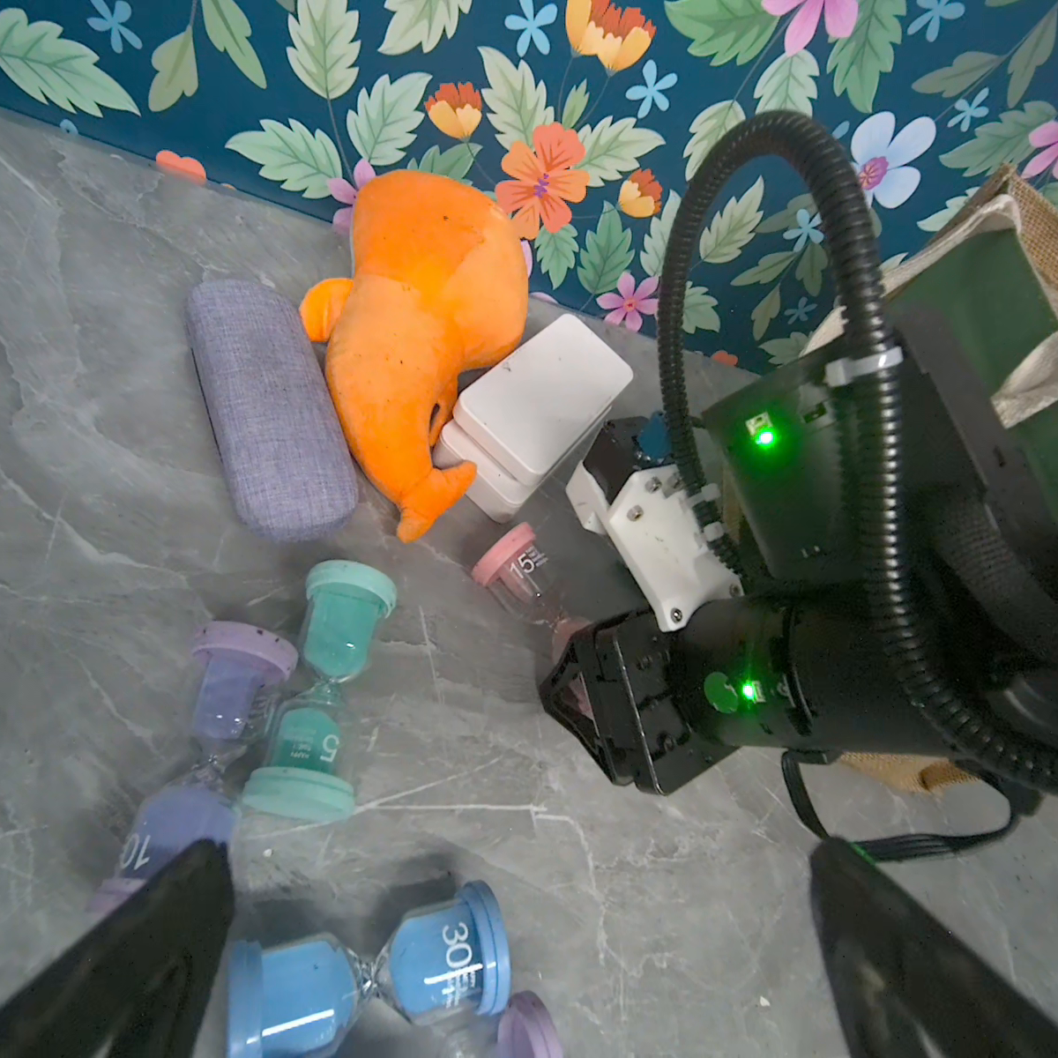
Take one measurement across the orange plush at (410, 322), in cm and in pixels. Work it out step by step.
True span ≈ 17.4 cm
Opposite edges: (362, 467), (458, 181)
Apparent span = sqrt((458 - 362)^2 + (467 - 181)^2) = 302 px
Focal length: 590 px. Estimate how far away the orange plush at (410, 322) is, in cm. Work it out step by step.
Distance = focal length * true span / apparent span = 590 * 17.4 / 302 = 34.0 cm
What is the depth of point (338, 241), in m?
0.43
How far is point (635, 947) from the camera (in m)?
0.29
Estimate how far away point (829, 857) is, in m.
0.09
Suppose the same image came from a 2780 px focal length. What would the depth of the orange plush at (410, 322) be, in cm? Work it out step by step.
Distance = focal length * true span / apparent span = 2780 * 17.4 / 302 = 160.2 cm
